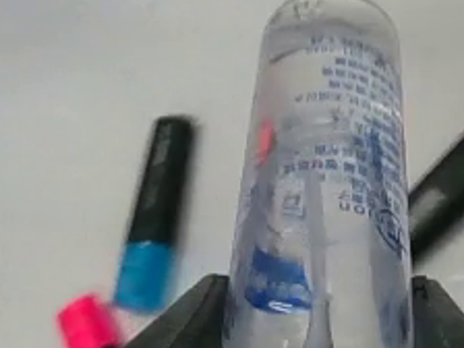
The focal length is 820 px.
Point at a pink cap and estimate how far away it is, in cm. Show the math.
Pixel: (88, 324)
Edges: (65, 340), (112, 317)
Apparent span = √((112 − 65)² + (340 − 317)²) = 52 px
True span ≈ 2.5 cm
Distance from the camera = focal length × true span / apparent span = 820 × 2.5 / 52 = 39.4 cm
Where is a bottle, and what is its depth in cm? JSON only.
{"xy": [317, 317], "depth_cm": 12.3}
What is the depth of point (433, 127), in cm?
38.5
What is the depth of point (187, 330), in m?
0.113
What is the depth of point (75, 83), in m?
0.484
